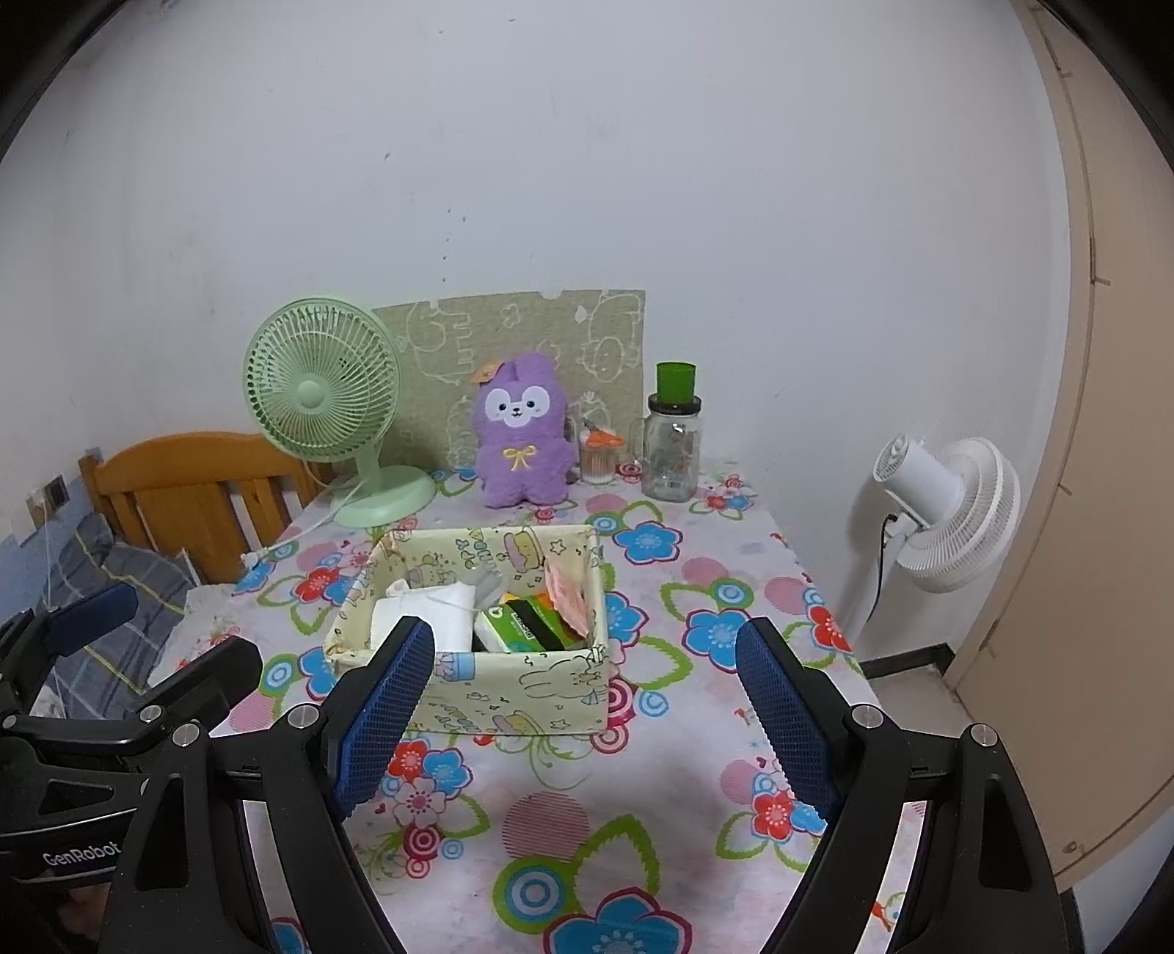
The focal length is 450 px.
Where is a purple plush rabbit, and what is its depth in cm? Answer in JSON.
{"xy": [519, 409], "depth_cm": 61.1}
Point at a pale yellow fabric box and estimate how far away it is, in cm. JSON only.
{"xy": [478, 693], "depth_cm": 27.4}
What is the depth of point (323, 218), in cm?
53.3
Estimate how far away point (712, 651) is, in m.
0.383
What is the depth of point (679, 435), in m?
0.585
